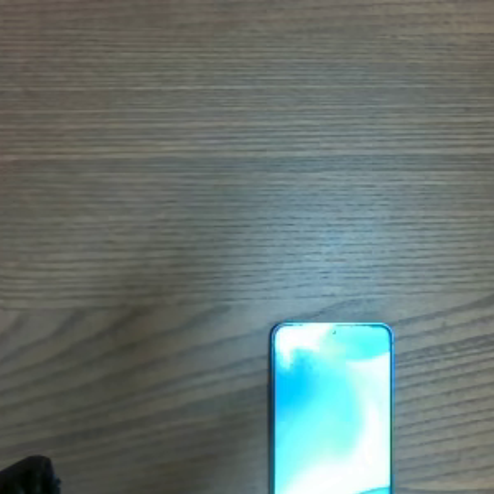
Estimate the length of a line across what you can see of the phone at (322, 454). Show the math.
Real size ~ 7.4 cm
Opposite edges: (270, 454), (391, 454)
Size in pixels = 391 - 270 = 121 px
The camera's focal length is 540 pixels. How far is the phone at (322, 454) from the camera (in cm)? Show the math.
Distance from the camera = focal length * real size / size in pixels = 540 * 7.4 / 121 = 33.0 cm
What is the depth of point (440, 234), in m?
0.352
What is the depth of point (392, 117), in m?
0.350
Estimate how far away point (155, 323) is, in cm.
32.2
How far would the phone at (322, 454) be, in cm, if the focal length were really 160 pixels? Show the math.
Distance from the camera = focal length * real size / size in pixels = 160 * 7.4 / 121 = 9.8 cm
